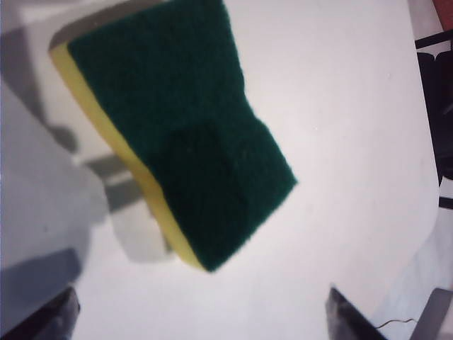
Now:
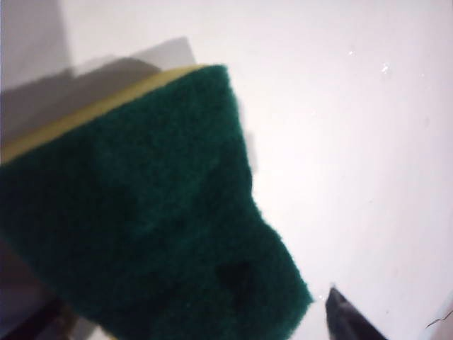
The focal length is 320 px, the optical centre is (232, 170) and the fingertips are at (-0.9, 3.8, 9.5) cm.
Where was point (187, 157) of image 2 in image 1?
[197, 47]
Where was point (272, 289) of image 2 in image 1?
[265, 165]
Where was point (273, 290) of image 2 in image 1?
[266, 166]
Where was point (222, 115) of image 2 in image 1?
[220, 22]
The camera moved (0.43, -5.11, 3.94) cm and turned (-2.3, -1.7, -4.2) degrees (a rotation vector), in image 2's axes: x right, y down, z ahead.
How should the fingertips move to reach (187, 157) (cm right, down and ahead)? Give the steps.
In image 1: (197, 47)
Lens distortion: small
Without the rotation = (197, 47) rotated by (2.3, 1.7, 4.2) degrees = (216, 30)
Disparity in y = 30 - 157 = -127 px
Pixels from centre = 30 - 170 = -140 px
Depth = (focal length × move down - pixels from centre × move ahead) / disparity = (320 × (-5.11) - (-140) × 3.94) / (-127) = (-1635.2 - (-551.6)) / (-127) = -1083.6 / (-127) = 8.5 cm
Right of the camera = (x - centre x) × depth / focal length = (187 - 232) × 8.5 / 320 = -1.2 cm
Down from the camera = (y - centre y) × depth / focal length = (157 - 170) × 8.5 / 320 = -0.3 cm
From the fingertips = (right, down, depth) - fingertips = (-1.2, -0.3, 8.5) - (-0.9, 3.8, 9.5) = (-0.3, -4.1, -1.0) cm
Would closing now pinch that exact spot? no
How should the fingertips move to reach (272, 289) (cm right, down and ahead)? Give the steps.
In image 1: (265, 165)
Lens distortion: small
Without the rotation = (265, 165) rotated by (2.3, 1.7, 4.2) degrees = (275, 155)
Disparity in y = 155 - 289 = -134 px
Pixels from centre = 155 - 170 = -15 px
Depth = (focal length × move down - pixels from centre × move ahead) / disparity = (320 × (-5.11) - (-15) × 3.94) / (-134) = (-1635.2 - (-59.1)) / (-134) = -1576.1 / (-134) = 11.8 cm
Right of the camera = (x - centre x) × depth / focal length = (272 - 232) × 11.8 / 320 = 1.5 cm
Down from the camera = (y - centre y) × depth / focal length = (289 - 170) × 11.8 / 320 = 4.4 cm
From the fingertips = (right, down, depth) - fingertips = (1.5, 4.4, 11.8) - (-0.9, 3.8, 9.5) = (2.4, 0.6, 2.3) cm
Would closing now pinch that exact spot? no
